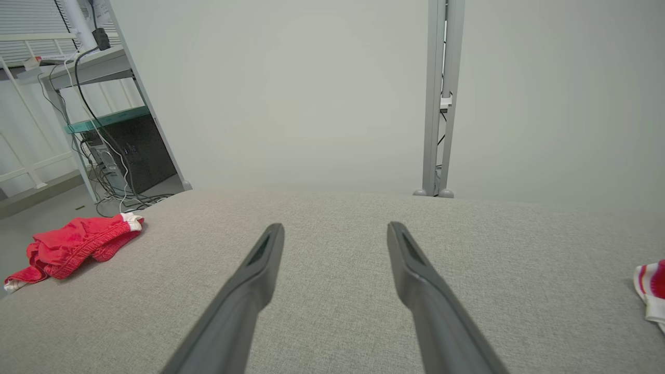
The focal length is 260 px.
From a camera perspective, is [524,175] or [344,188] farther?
[344,188]

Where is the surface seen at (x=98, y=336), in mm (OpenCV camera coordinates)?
(-266, 146, 282)

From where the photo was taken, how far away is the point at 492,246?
0.313 m

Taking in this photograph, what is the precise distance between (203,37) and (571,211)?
963mm

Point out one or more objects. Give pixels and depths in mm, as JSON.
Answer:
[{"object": "garment", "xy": [78, 241], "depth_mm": 392}]

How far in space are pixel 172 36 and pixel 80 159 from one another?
4.569 ft

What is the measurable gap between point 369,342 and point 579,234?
31.4 cm

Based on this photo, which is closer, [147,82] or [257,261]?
[257,261]

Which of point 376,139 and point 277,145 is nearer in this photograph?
point 376,139

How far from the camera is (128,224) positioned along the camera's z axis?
44.0 cm

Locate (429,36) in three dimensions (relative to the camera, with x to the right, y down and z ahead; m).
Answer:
(0.214, -0.379, 0.555)

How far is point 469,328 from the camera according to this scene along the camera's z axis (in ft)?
0.206

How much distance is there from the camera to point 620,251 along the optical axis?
0.934 feet

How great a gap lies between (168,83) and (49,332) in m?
0.840

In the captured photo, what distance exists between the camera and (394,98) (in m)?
0.644

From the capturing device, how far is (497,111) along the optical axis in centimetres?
58.2

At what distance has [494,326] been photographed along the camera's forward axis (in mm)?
225

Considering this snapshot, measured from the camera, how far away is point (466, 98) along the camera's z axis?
0.594 m
